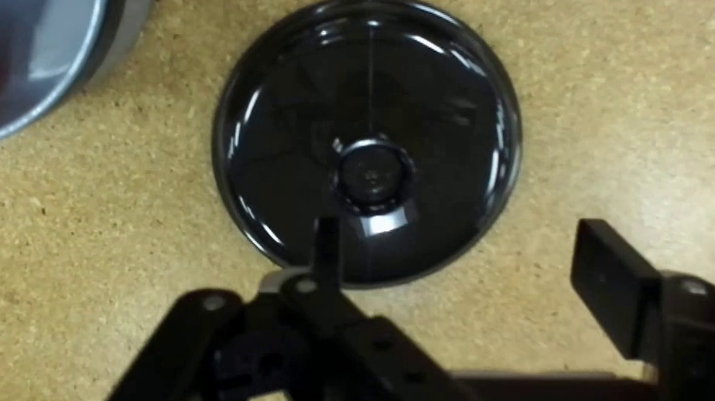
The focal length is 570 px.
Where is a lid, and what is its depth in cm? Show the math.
Position in the image: (367, 136)
Edges: (223, 94), (513, 183)
Size in pixels = sqrt((513 - 223)**2 + (183 - 94)**2) = 303 px
Actual size ~ 12.2 cm
Depth = focal length * actual size / size in pixels = 570 * 12.2 / 303 = 23.0 cm
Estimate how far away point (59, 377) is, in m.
0.27
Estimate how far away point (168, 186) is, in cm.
23.7
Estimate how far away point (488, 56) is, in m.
0.22
